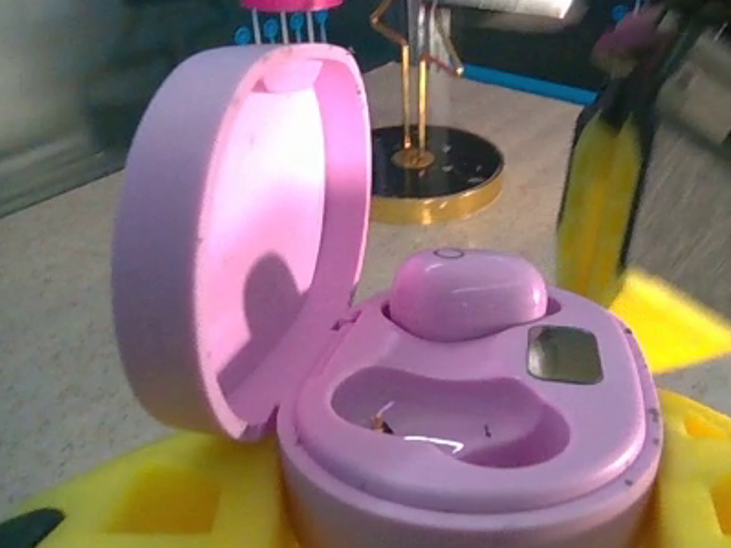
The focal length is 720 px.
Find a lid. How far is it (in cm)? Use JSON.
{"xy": [248, 178], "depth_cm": 8.5}
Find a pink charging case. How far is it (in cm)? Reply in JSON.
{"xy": [464, 418], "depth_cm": 7.3}
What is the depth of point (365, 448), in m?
0.063
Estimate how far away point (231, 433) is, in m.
0.063
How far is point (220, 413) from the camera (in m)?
0.061
